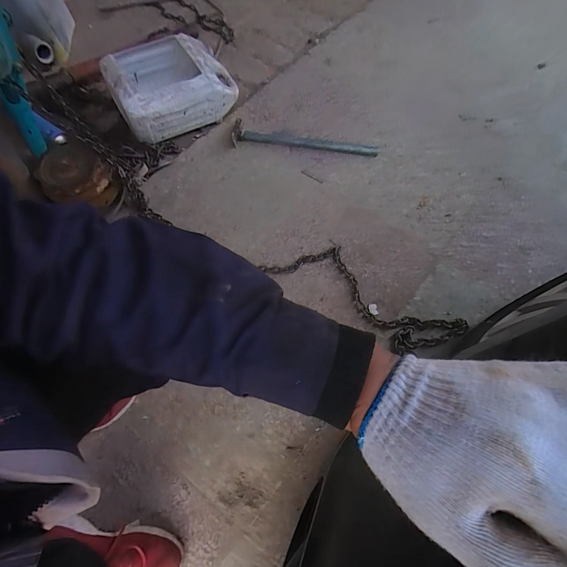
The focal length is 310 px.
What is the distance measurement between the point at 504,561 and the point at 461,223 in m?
0.910

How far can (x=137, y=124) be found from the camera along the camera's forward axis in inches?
36.70

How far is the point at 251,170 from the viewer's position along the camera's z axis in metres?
0.972

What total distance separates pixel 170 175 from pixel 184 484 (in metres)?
0.829

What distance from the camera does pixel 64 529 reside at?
54.1 centimetres

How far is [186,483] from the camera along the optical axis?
2.074 ft

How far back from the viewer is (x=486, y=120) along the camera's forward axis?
3.439ft

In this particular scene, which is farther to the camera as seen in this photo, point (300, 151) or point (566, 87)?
point (566, 87)

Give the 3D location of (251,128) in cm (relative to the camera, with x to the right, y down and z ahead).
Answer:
(-10.4, -50.9, 106.9)

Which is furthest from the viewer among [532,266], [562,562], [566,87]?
[566,87]

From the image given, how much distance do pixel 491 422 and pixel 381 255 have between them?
0.732m

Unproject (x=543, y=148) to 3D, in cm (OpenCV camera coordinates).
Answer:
(83.0, -42.8, 100.5)

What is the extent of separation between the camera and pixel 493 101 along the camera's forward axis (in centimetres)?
107.3

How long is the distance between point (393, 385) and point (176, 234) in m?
0.197

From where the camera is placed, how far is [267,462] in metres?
0.648

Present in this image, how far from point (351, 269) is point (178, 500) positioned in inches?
26.09

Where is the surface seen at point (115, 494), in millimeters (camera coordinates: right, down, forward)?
(-343, 431, 620)

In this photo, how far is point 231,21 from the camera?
4.683 ft

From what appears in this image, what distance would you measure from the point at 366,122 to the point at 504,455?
108.8 cm

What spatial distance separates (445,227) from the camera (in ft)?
2.897

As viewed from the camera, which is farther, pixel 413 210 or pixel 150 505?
pixel 413 210

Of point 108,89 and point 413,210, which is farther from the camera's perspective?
point 108,89

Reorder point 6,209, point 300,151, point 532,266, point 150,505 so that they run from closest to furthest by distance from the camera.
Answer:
point 6,209 < point 150,505 < point 532,266 < point 300,151
